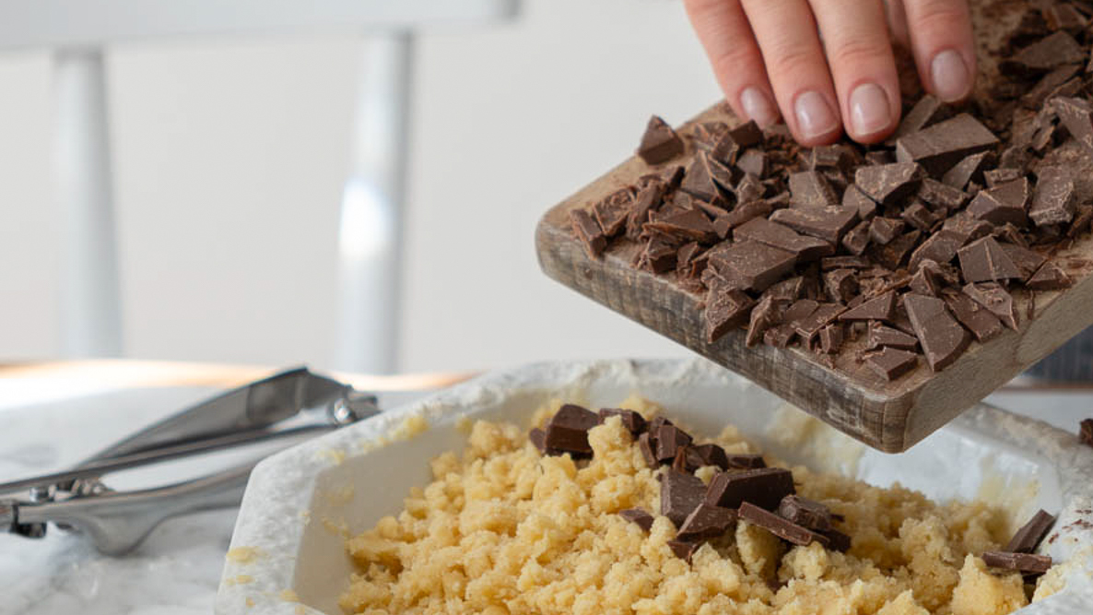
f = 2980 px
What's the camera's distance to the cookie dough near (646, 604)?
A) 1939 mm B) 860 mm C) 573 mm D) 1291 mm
B)
